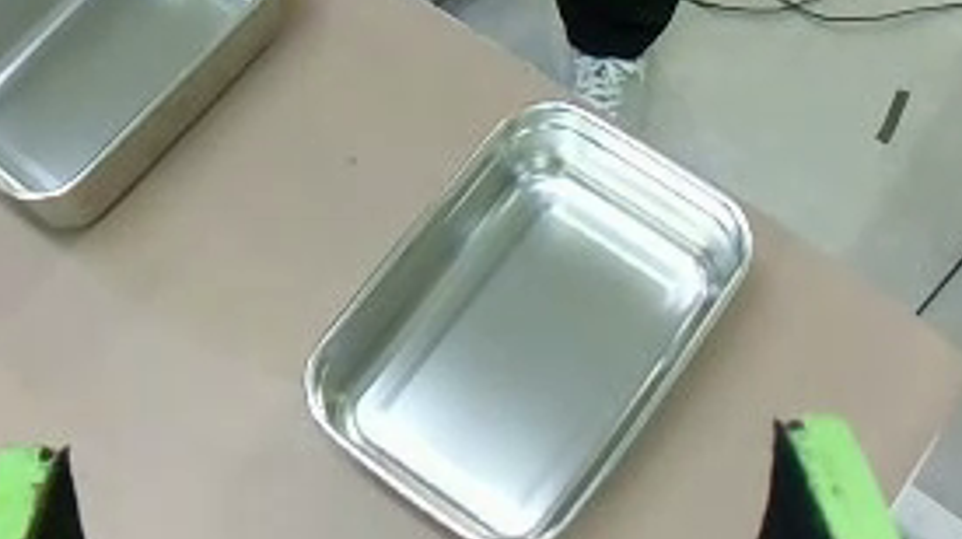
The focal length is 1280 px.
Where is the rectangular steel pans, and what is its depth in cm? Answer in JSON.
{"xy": [526, 320], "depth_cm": 57.4}
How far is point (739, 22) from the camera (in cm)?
160.4
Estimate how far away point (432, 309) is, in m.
0.575
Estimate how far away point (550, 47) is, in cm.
154.5
